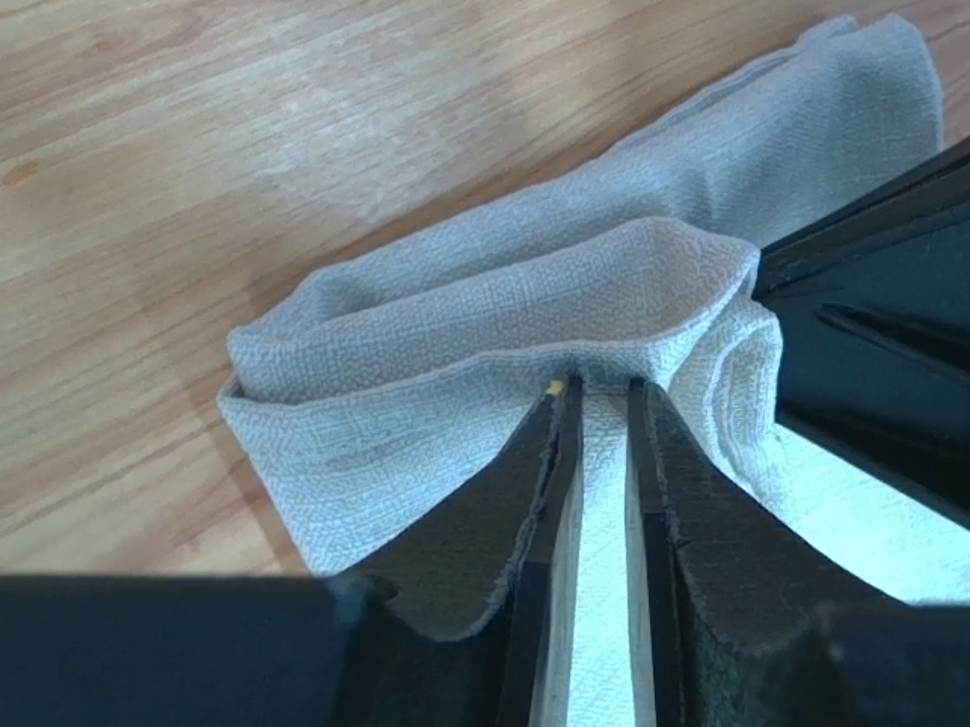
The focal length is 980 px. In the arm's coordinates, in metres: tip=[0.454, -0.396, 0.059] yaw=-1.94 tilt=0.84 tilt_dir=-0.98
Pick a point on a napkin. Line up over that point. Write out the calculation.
Napkin: pixel (537, 320)
Spot straight below the gripper: (486, 343)
Gap right in the picture ≈ -0.002 m
Gap up in the picture ≈ 0.010 m
Picture right, in the arm's axes = (cos(yaw), sin(yaw)) = (cos(-1.94), sin(-1.94)) = (-0.361, -0.933)
Picture up, in the arm's axes = (-sin(yaw), cos(yaw)) = (0.933, -0.361)
Move = gap right × picture right + gap up × picture up = -0.002 × (-0.361, -0.933) + 0.010 × (0.933, -0.361) = (0.010, -0.002) m
New position = tip + move = (0.454, -0.396) + (0.010, -0.002) = (0.464, -0.398) m
Distance to move = √(0.010² + (-0.002)²) = 0.010 m
Lined up before the move (within 0.02 m)? 0.010 < 0.02, so yes
